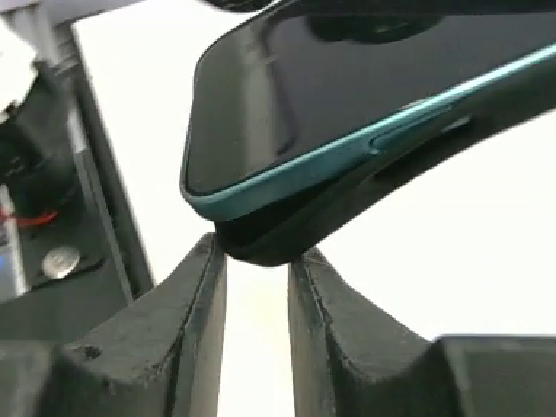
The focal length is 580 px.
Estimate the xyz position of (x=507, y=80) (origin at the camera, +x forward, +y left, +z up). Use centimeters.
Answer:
(9.0, -3.6, 2.0)

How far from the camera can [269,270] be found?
50.6 centimetres

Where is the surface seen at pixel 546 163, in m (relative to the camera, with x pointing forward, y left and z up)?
(0.554, -0.260, 0.044)

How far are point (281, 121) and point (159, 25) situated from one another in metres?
0.611

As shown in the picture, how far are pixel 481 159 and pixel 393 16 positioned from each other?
18.71 inches

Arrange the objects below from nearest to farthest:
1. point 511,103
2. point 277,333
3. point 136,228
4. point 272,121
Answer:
1. point 511,103
2. point 272,121
3. point 277,333
4. point 136,228

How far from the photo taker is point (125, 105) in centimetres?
60.9

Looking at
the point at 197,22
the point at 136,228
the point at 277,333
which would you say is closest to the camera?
the point at 277,333

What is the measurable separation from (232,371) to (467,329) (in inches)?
7.63

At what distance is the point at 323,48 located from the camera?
0.123m

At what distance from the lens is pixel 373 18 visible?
0.121 m

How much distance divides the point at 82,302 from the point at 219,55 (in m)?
0.394

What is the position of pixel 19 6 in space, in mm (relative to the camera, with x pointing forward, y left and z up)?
(697, 324, 254)

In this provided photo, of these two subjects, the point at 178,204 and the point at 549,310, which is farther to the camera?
the point at 178,204

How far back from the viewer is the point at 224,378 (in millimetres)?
459

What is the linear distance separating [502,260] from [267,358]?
8.69 inches

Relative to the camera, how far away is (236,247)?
118 mm

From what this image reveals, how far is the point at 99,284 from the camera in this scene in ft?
1.645

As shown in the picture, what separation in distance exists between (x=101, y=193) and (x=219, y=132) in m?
0.455

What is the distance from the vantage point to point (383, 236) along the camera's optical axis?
0.519m

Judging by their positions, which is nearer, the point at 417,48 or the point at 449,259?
the point at 417,48

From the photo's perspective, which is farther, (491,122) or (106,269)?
(106,269)

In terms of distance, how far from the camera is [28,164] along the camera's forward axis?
453 mm
